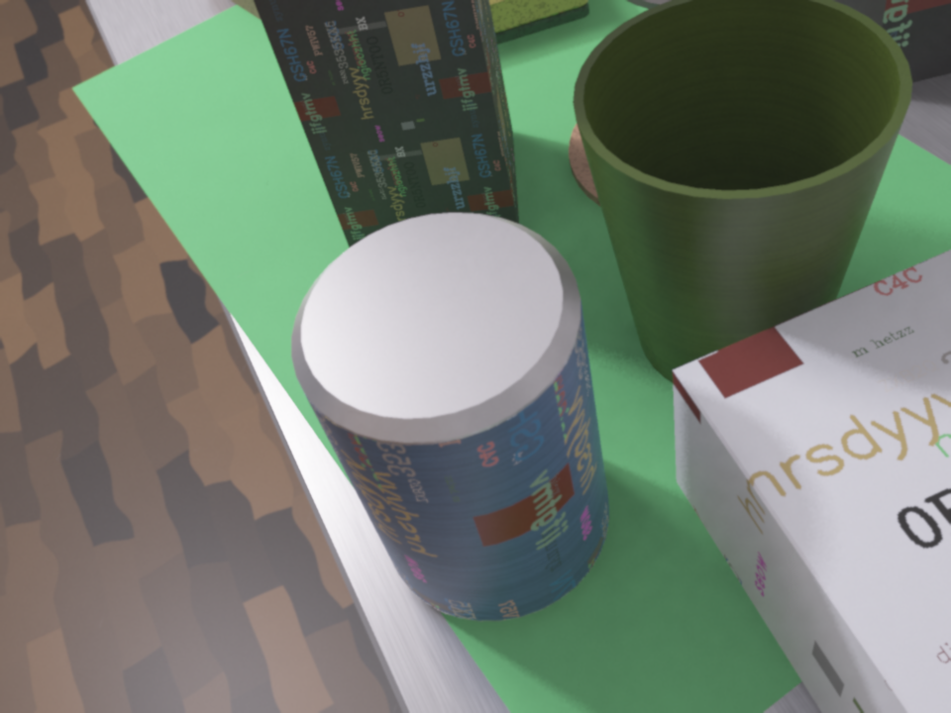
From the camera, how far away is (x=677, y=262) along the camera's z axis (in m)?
0.29

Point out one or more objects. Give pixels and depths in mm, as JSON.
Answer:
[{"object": "can", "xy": [462, 409], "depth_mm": 232}]

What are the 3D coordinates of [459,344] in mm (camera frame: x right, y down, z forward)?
(-4, -3, 244)

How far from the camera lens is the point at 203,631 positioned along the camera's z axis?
4.161 ft

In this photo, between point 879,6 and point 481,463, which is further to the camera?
point 879,6

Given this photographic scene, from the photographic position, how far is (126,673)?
4.104 ft

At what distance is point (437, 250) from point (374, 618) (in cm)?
12.8

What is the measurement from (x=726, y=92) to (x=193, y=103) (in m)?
0.29

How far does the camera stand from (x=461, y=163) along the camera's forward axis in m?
0.38

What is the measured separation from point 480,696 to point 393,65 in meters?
0.21

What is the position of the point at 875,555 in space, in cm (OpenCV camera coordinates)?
(9.5, 4.7, 24.4)

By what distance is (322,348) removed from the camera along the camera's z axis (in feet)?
0.82

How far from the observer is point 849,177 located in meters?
0.26

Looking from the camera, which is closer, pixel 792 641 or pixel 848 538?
pixel 848 538

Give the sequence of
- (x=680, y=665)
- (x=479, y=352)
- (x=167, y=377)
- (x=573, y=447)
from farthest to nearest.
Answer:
1. (x=167, y=377)
2. (x=680, y=665)
3. (x=573, y=447)
4. (x=479, y=352)

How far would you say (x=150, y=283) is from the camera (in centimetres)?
166.9

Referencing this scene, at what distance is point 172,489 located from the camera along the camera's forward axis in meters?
1.41

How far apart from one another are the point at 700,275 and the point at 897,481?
0.255 ft
